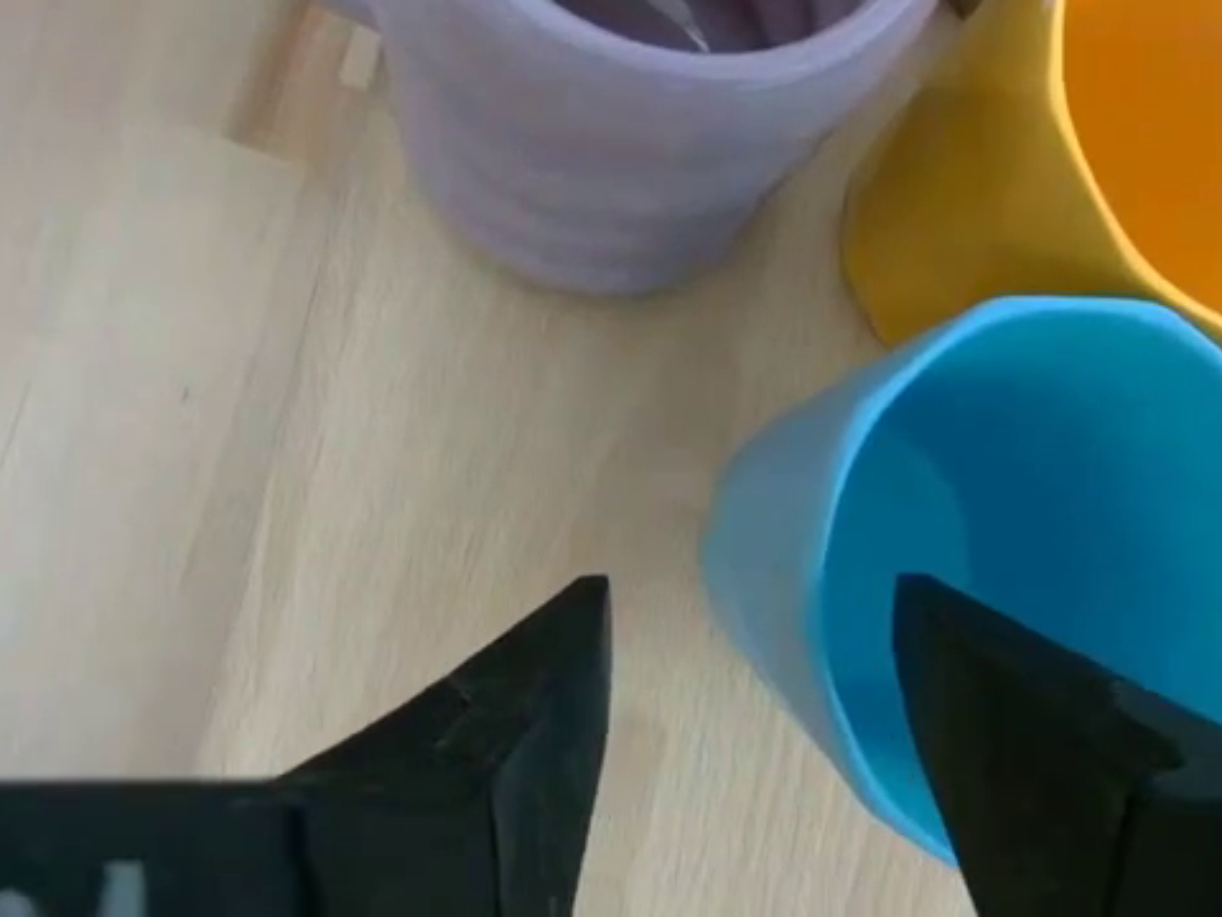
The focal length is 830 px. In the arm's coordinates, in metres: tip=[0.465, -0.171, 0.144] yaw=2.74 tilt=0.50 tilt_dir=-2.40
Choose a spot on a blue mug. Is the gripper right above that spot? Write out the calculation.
Blue mug: at (1073, 561)
Where the gripper would land: (632, 571)
Gap right in the image ≈ 0.079 m
Gap up in the image ≈ 0.004 m
Image right, in the arm's axes = (cos(yaw), sin(yaw)) = (cos(2.74), sin(2.74)) = (-0.920, 0.391)
Image up, in the arm's axes = (-sin(yaw), cos(yaw)) = (-0.391, -0.920)
Move = gap right × image right + gap up × image up = 0.079 × (-0.920, 0.391) + 0.004 × (-0.391, -0.920) = (-0.074, 0.027) m
New position = tip + move = (0.465, -0.171) + (-0.074, 0.027) = (0.391, -0.144) m
Length of the move = √((-0.074)² + 0.027²) = 0.079 m
Lined up (within 0.02 m)? 0.079 ≥ 0.02, so no
